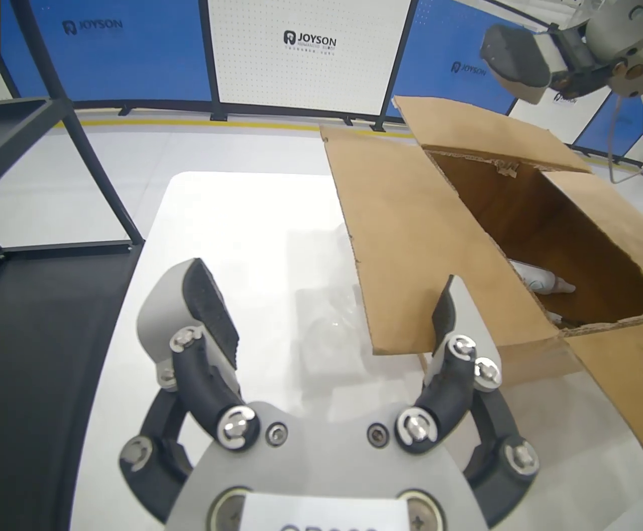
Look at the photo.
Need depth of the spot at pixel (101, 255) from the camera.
That's 22.3 inches.
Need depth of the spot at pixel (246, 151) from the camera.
That's 68.3 inches.
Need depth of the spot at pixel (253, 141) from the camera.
That's 72.4 inches.
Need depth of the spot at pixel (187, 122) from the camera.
That's 74.1 inches.
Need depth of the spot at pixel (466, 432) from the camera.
That's 9.3 inches.
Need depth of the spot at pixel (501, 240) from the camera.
That's 16.4 inches.
